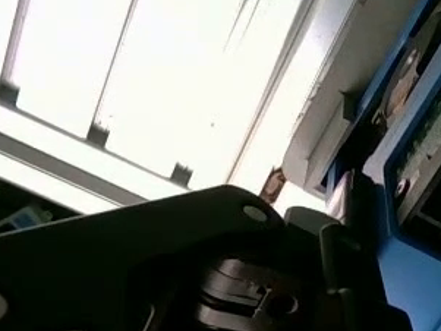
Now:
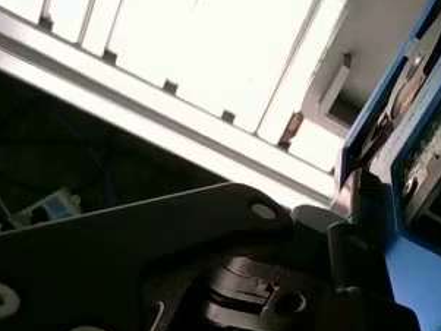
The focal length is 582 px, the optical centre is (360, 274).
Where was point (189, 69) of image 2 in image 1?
[123, 114]
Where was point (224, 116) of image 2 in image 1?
[176, 174]
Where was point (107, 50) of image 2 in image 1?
[5, 87]
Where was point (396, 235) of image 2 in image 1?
moved
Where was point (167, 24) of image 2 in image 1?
[88, 50]
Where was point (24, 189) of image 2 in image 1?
out of view
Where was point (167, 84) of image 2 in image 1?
[94, 133]
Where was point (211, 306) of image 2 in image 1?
moved
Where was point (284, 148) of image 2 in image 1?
hidden
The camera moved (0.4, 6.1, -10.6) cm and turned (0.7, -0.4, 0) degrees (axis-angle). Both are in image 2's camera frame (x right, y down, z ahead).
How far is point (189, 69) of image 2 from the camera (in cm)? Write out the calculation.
Match in image 1: (123, 114)
Lens distortion: small
With the camera's turn undone = (123, 114) rotated by (-0.7, 0.4, 0) degrees = (128, 122)
Shift in x = 128 - 189 = -61 px
Pixels from centre = 128 - 360 = -232 px
Depth = (focal length · move right - pixels from centre · move ahead) / shift = (582 · 0.4 - (-232) · (-10.6)) / (-61) = (232.8 - 2459.2) / (-61) = -2226.4 / (-61) = 36.5 cm
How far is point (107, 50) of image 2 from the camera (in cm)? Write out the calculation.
Match in image 1: (5, 87)
Lens distortion: too large to triangulate
Depth ≈ 35.9 cm
